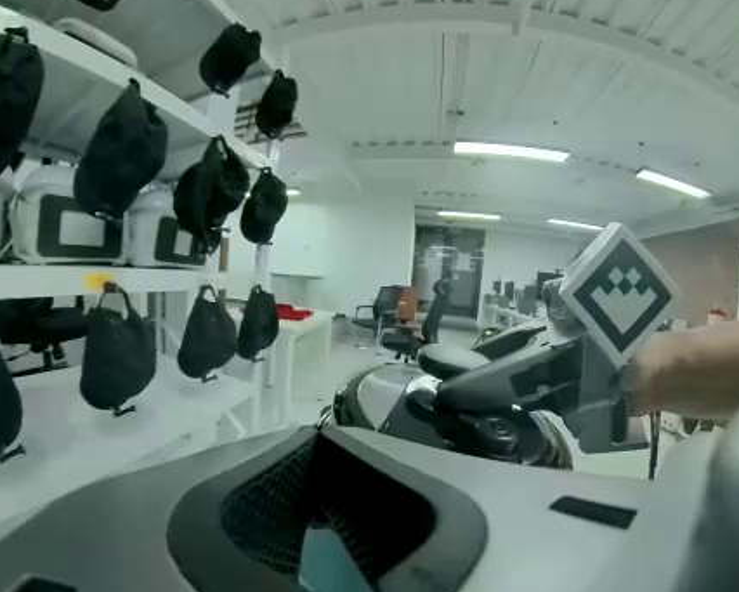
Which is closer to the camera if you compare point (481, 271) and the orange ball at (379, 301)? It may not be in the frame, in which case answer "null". null
Would point (328, 87) be more than 10 feet from the camera in this shot? No
Where in the image can you see a cooker? It may not be in the frame, in which case answer "null". (448, 410)
